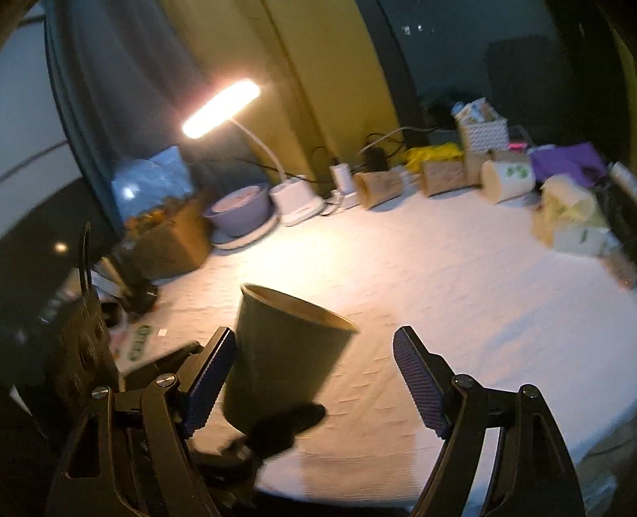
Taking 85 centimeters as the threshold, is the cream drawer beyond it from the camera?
no cream drawer visible

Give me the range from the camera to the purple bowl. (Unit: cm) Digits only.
50.1

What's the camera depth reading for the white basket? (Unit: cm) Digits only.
37.6

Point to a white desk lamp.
(221, 110)

